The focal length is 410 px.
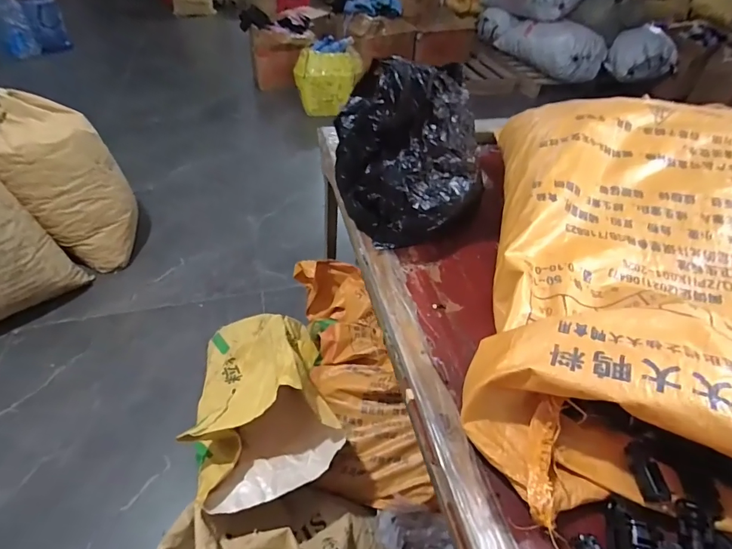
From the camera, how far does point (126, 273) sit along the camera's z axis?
1.583 m

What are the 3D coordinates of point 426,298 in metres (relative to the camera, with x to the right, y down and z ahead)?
(0.090, 0.035, 0.618)

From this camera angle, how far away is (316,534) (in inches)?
32.66

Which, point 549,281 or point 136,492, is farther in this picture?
point 136,492

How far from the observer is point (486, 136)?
0.964 metres

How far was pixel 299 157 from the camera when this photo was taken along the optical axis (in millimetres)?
1984

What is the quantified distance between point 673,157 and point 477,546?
654 mm

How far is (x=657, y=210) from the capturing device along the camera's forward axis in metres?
0.623

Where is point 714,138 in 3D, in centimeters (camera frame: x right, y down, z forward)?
(56.8, -22.1, 67.0)

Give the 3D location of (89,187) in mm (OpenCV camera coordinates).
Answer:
(-968, -307, 1440)

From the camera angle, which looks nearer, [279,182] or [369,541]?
[369,541]

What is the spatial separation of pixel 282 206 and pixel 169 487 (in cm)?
119.7

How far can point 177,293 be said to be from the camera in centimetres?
150.7

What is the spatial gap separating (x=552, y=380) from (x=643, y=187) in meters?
0.439

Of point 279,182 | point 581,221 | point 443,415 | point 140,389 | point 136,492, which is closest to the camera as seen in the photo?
point 443,415

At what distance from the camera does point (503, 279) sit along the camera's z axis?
571 millimetres

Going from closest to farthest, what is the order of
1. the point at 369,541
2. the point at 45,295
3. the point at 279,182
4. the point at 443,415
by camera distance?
the point at 443,415 < the point at 369,541 < the point at 45,295 < the point at 279,182

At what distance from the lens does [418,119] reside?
59.5 centimetres

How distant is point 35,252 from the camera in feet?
4.332

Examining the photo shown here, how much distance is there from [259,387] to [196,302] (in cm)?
64.3

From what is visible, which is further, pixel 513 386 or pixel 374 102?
pixel 374 102

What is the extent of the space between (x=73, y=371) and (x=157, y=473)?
433mm

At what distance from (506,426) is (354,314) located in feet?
2.230
